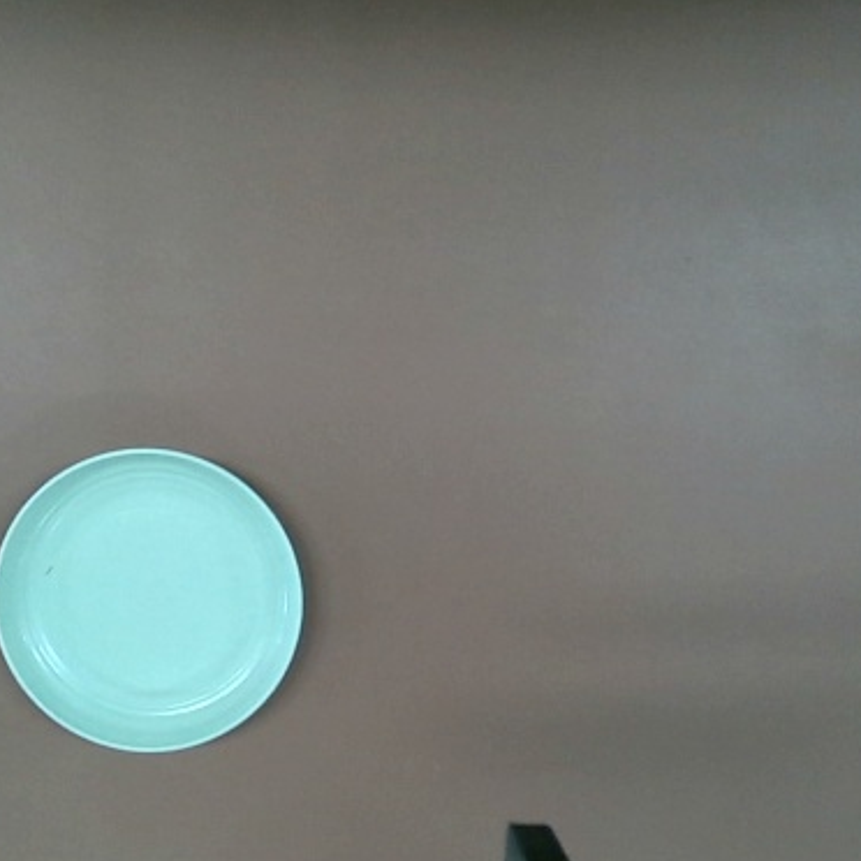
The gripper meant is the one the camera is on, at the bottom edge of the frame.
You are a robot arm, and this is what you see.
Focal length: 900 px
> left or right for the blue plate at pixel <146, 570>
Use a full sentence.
In this image, the blue plate at pixel <146, 570> sits on the gripper's left.
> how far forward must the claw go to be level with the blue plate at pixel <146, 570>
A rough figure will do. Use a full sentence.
The remaining forward travel before the fingers are even with the blue plate at pixel <146, 570> is 43 centimetres.
